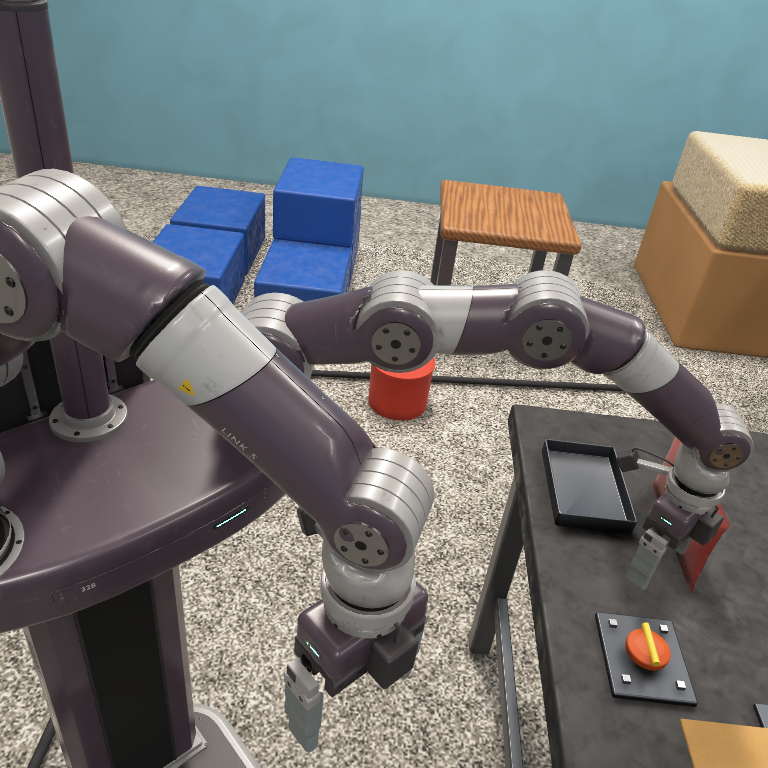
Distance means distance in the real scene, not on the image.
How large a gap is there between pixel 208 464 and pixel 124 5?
4421 millimetres

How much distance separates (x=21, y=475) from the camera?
0.789 m

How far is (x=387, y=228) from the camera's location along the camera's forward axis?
4.497 m

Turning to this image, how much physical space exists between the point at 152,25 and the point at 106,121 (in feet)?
2.349

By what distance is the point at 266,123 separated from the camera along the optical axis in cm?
465.4

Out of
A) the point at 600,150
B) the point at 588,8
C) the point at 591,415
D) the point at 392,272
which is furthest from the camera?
the point at 600,150

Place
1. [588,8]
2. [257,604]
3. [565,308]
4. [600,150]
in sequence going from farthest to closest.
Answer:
[600,150] > [588,8] > [257,604] > [565,308]

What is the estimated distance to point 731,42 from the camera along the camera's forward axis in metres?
4.215

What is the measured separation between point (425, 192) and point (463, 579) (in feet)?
10.534

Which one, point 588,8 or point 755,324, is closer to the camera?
point 755,324

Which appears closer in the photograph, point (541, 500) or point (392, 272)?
point (392, 272)

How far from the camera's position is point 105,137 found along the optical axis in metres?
4.773

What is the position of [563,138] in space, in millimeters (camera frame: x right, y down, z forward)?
(1160, -1587, 4595)

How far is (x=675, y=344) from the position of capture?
363.0 centimetres

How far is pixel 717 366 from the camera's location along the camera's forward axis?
3.535 m

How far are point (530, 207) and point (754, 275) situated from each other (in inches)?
44.46

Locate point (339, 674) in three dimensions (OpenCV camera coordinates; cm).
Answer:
(-3.2, 20.9, 51.1)

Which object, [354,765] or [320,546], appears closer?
[354,765]

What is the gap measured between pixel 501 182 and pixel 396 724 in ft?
12.314

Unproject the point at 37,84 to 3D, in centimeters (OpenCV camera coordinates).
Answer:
(-30.7, -26.5, 63.0)

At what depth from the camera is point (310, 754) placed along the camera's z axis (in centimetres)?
180.2

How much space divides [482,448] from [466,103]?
8.634ft

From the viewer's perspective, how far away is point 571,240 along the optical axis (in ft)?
9.876
